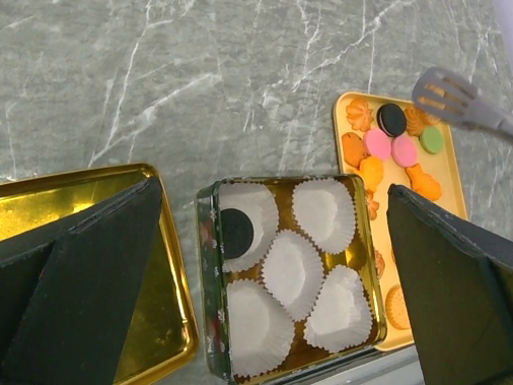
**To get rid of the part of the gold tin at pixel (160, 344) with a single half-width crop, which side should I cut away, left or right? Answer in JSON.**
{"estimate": "left"}

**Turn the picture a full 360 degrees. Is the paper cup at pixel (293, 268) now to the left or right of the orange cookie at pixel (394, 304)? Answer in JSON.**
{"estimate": "left"}

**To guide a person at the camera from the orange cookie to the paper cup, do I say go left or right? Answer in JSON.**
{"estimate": "left"}

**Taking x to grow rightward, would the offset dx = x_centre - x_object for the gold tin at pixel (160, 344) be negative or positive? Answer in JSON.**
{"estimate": "positive"}

